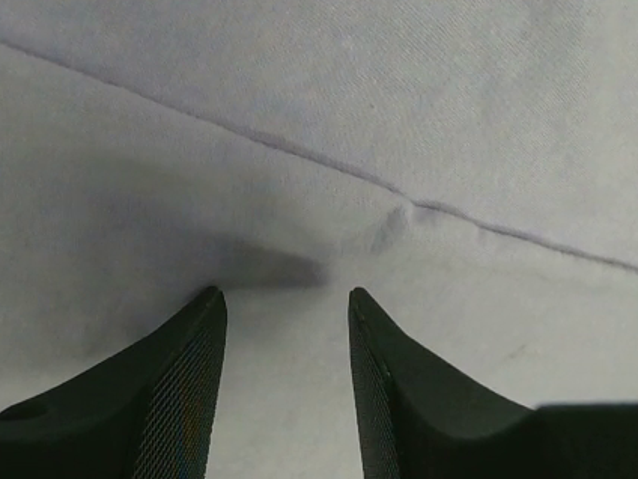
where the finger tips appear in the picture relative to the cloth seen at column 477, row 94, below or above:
below
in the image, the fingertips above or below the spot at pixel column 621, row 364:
above
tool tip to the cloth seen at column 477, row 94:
3 in
